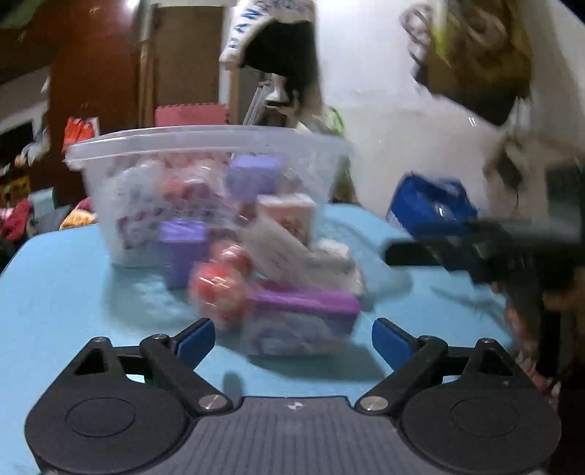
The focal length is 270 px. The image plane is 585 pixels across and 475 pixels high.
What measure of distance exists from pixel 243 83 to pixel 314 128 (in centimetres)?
186.9

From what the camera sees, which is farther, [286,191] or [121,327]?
[286,191]

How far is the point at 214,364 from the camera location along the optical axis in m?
0.161

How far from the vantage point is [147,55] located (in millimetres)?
1758

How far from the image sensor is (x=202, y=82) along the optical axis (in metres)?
2.260

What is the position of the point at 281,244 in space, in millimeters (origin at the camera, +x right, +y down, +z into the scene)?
(-7, -9, 166)

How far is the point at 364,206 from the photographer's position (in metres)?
1.065

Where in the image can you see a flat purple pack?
(307, 303)

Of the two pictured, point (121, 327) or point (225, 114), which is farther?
point (225, 114)

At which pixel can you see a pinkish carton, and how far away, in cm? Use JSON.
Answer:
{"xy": [289, 216], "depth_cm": 24.0}

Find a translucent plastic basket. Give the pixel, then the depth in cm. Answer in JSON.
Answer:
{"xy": [205, 146], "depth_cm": 19.4}

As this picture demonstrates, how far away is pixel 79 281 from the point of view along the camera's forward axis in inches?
8.16

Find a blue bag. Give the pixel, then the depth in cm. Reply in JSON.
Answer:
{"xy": [431, 208], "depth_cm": 64.9}

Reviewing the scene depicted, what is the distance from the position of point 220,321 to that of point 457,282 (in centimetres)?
27.5

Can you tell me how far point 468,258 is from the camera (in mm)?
129

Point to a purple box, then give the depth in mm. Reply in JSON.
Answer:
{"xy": [183, 249], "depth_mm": 207}

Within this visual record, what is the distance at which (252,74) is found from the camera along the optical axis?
7.162 ft

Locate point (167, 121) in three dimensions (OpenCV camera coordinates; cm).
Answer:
(-123.2, -134.7, 221.5)

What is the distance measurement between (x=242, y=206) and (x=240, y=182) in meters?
0.025

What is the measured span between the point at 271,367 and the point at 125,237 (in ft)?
0.586

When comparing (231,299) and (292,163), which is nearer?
(231,299)

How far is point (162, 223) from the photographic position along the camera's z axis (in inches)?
9.01
